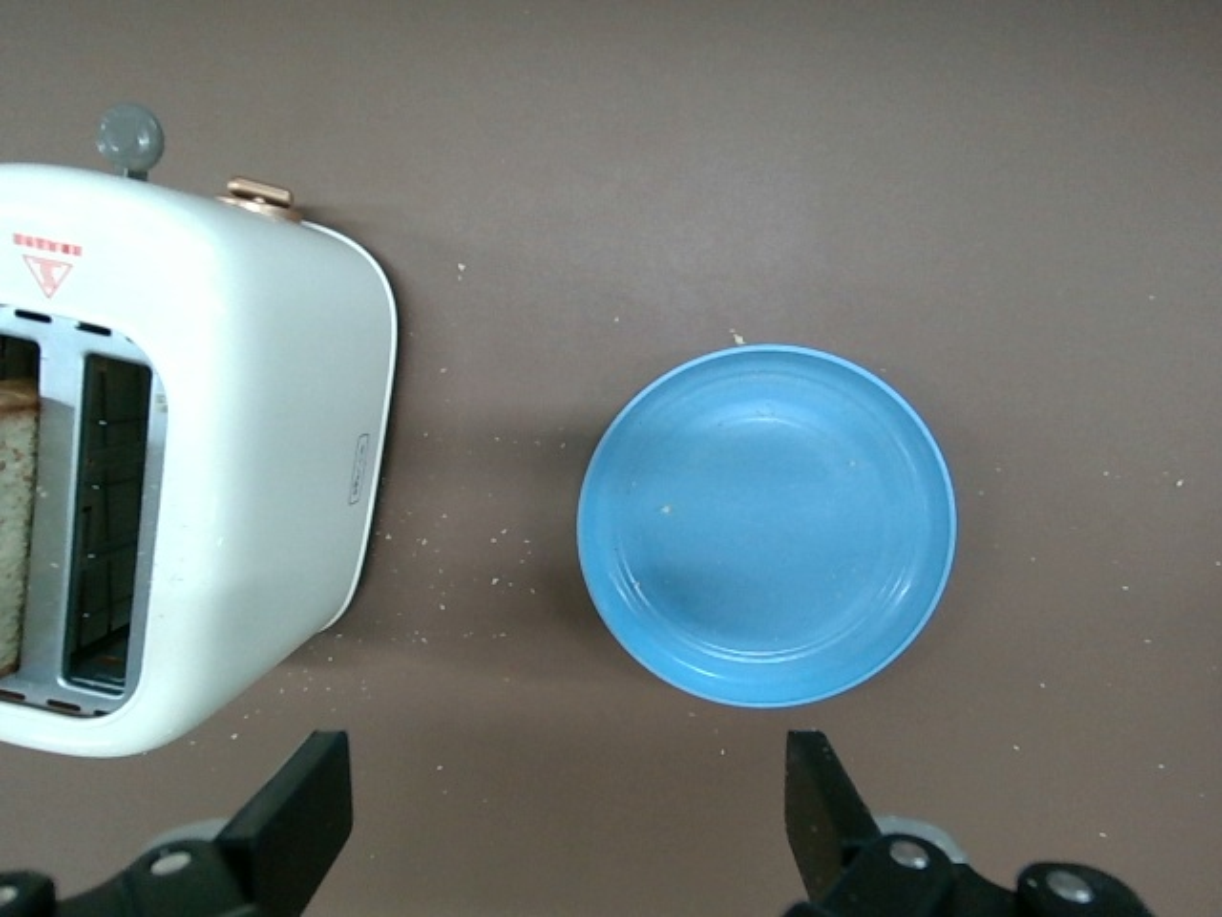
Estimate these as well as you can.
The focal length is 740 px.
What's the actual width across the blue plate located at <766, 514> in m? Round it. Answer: 0.20
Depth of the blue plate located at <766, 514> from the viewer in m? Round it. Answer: 0.41
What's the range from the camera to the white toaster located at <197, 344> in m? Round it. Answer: 0.26
